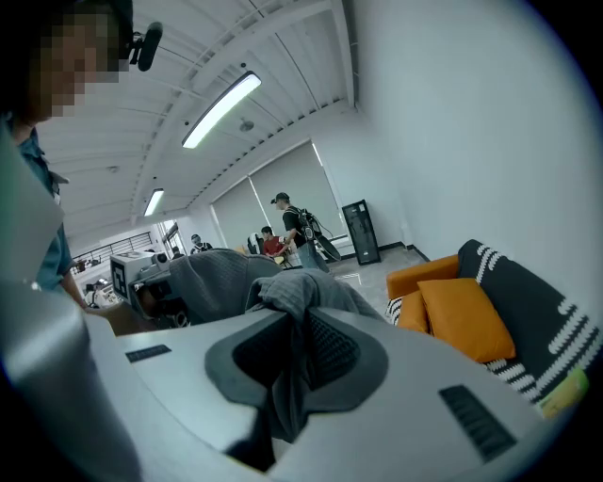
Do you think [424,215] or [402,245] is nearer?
[424,215]

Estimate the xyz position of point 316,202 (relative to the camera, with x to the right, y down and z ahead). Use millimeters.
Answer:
(267, -683, 2786)

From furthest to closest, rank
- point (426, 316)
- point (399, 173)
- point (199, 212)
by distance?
point (199, 212)
point (399, 173)
point (426, 316)

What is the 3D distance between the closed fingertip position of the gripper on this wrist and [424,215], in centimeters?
192.4

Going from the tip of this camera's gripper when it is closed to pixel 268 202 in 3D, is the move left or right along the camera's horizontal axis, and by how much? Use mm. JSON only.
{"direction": "left", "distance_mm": 767}

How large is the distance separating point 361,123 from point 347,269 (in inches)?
100.67

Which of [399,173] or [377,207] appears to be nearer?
[399,173]

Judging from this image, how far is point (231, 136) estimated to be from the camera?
199.5 cm

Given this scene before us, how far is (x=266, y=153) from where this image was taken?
106.04 inches

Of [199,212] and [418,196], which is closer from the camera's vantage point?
[418,196]

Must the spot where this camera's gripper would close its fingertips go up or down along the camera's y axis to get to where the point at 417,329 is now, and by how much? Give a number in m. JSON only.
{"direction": "down", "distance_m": 0.372}

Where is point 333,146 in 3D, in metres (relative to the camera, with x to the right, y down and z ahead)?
(0.544, -1.628, 2.278)

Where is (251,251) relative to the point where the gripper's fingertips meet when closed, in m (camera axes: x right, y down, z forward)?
(-1.255, 0.309, 3.252)

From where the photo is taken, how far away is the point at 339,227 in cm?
275.1

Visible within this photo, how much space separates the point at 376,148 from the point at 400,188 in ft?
2.720

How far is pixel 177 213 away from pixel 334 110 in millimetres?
5029

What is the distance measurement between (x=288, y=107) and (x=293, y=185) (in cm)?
145.3

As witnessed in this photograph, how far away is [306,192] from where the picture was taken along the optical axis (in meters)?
2.800

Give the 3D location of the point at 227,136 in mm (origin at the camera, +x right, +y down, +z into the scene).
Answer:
(-1248, -1681, 1916)

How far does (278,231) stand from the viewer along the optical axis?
3292 millimetres

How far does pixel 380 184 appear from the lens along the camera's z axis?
7.124ft

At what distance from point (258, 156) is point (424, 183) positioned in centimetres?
296.4

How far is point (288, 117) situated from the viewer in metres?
2.069

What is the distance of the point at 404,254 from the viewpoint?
1.984 m

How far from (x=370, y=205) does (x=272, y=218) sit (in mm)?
2107

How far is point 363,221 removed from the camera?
2065mm

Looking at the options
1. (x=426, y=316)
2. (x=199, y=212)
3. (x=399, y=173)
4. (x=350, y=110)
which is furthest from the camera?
(x=199, y=212)
